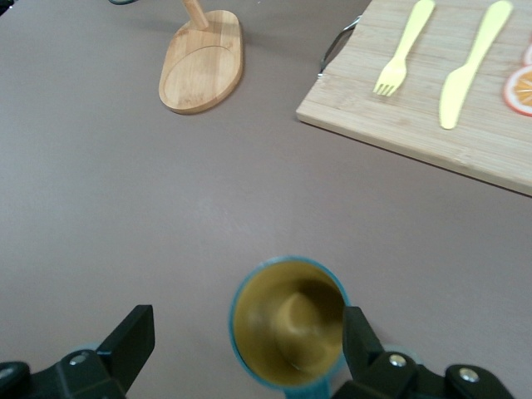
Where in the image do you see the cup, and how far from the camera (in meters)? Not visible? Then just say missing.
<287, 323>, 0.28 metres
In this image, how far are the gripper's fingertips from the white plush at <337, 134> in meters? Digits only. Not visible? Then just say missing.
missing
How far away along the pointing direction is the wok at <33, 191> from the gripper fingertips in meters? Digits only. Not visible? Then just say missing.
missing
